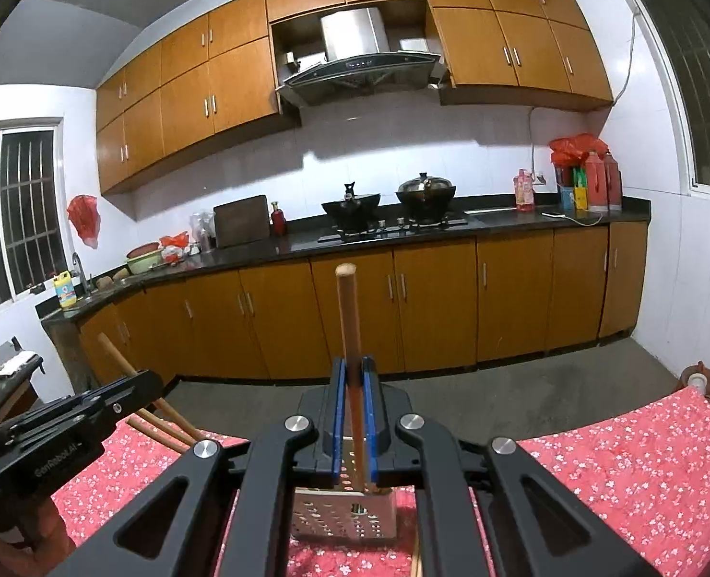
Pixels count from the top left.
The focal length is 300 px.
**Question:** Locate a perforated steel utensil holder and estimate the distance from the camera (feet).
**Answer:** <345, 507>, 0.7 ft

